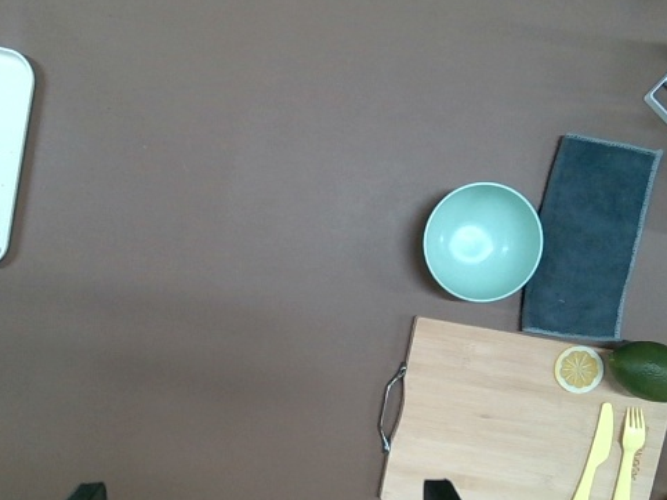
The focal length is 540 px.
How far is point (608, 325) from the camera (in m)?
0.644
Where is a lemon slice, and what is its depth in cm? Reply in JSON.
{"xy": [580, 365], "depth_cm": 64.0}
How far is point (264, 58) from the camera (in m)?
0.631
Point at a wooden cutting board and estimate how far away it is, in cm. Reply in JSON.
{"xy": [488, 423], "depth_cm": 65.2}
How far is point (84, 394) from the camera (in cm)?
67.4
